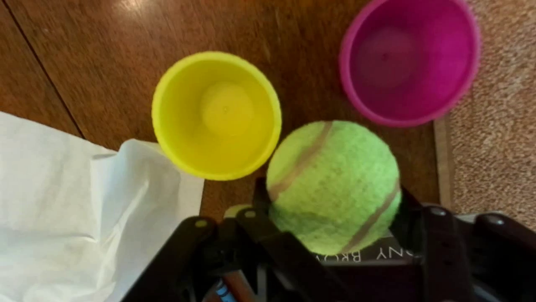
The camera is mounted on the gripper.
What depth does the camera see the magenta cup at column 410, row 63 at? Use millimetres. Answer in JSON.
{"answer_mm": 162}
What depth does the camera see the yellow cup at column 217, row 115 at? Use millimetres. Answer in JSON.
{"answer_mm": 171}
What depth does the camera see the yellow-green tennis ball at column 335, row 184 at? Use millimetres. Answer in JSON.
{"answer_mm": 122}
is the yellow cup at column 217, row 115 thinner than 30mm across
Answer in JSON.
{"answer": false}
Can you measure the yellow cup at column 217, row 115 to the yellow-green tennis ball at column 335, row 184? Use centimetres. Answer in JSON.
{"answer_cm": 8.1}
